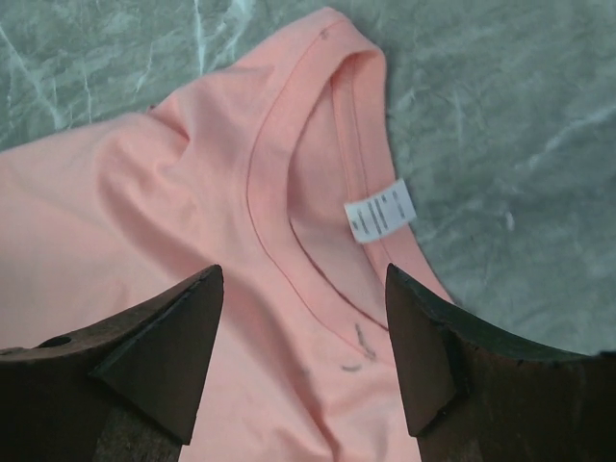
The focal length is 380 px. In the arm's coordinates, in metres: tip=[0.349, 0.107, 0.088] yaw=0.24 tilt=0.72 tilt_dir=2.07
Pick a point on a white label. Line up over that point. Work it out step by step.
White label: at (375, 217)
Spot straight below the gripper: (335, 238)
Gap right in the image ≈ 0.023 m
Gap up in the image ≈ 0.013 m
Image right, in the arm's axes = (cos(yaw), sin(yaw)) = (cos(0.24), sin(0.24)) = (0.971, 0.238)
Image up, in the arm's axes = (-sin(yaw), cos(yaw)) = (-0.238, 0.971)
Move = gap right × image right + gap up × image up = 0.023 × (0.971, 0.238) + 0.013 × (-0.238, 0.971) = (0.019, 0.018) m
New position = tip + move = (0.349, 0.107) + (0.019, 0.018) = (0.368, 0.125) m
Length of the move = √(0.019² + 0.018²) = 0.026 m
Already lined up (within 0.02 m)? 0.026 ≥ 0.02, so no
